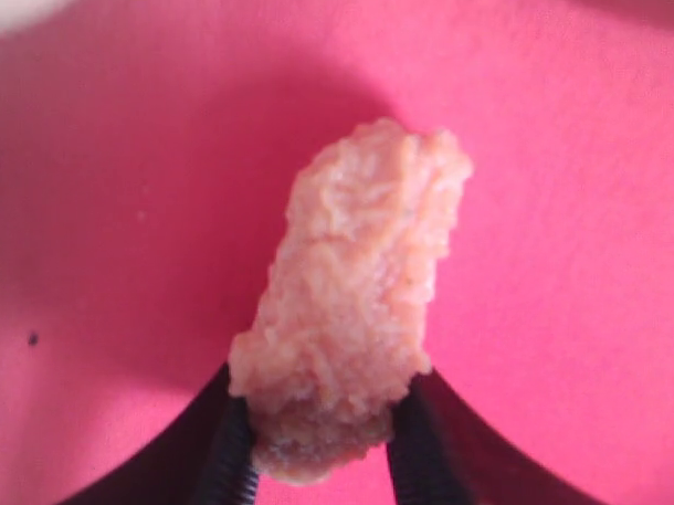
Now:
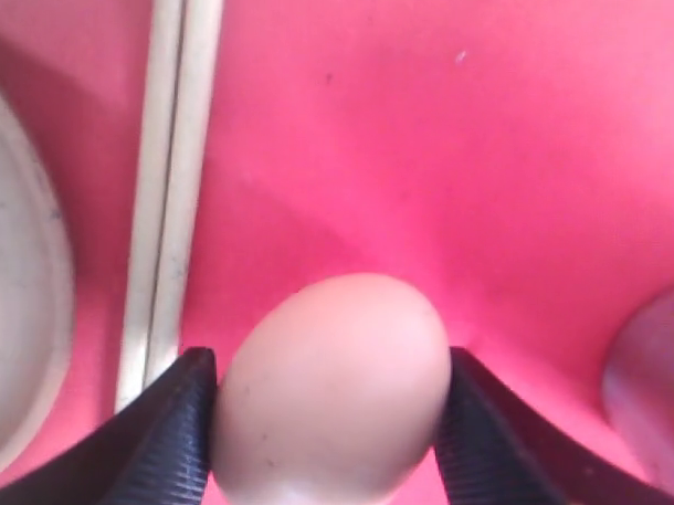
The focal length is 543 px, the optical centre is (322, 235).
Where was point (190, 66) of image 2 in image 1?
out of view
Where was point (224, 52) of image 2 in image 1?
out of view
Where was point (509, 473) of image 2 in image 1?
on the gripper
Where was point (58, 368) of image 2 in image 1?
out of view
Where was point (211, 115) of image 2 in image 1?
out of view
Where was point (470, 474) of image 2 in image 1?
on the gripper
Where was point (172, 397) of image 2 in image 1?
on the gripper
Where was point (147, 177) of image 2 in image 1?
out of view
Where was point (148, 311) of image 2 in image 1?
out of view
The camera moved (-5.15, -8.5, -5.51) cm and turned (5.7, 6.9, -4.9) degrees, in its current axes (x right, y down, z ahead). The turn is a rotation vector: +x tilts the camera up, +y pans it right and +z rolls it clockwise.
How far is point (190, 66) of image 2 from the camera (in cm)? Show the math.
Same point in image 1: out of view, so can't triangulate
Depth ~ 11.5 cm
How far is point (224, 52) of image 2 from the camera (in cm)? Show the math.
Same point in image 1: out of view, so can't triangulate
Depth ~ 11.6 cm
